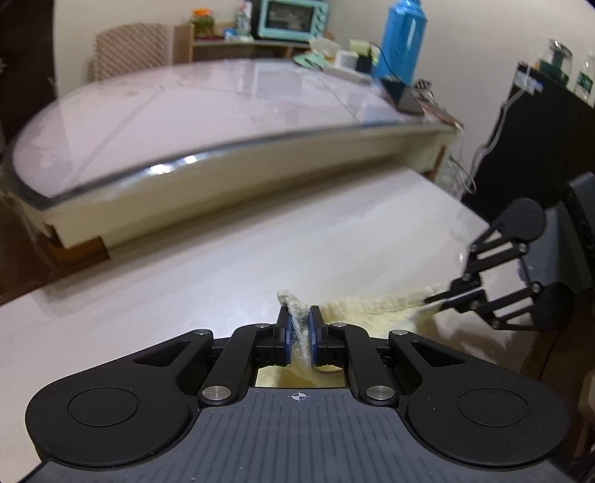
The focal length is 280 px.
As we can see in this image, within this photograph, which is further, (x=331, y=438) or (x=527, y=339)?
(x=527, y=339)

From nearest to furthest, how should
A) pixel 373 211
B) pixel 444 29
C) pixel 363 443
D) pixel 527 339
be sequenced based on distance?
pixel 363 443 < pixel 527 339 < pixel 373 211 < pixel 444 29

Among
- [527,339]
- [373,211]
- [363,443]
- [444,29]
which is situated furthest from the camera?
[444,29]

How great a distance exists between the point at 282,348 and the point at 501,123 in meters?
0.948

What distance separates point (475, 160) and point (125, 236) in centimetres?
99.3

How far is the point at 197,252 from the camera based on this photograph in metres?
0.303

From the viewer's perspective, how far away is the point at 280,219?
365 millimetres

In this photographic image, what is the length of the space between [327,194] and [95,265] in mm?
340

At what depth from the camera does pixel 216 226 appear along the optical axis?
339mm

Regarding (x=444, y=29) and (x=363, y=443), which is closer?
(x=363, y=443)

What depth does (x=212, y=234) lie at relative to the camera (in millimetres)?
327

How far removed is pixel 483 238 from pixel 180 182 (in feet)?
1.053

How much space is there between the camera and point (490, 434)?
0.035 meters

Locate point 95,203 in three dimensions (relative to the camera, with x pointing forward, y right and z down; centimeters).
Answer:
(22.7, -20.8, -4.1)

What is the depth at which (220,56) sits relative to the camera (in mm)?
1259

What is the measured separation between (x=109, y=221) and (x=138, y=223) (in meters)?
0.040

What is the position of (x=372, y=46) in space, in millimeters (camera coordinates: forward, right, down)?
(699, 235, -628)

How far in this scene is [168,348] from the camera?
0.259 ft

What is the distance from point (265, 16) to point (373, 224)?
1503mm

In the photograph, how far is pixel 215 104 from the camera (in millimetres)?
411

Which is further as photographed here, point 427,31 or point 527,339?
point 427,31

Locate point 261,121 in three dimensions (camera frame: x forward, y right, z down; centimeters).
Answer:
(37.1, -5.2, -17.6)

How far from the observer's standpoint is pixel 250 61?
86.0cm
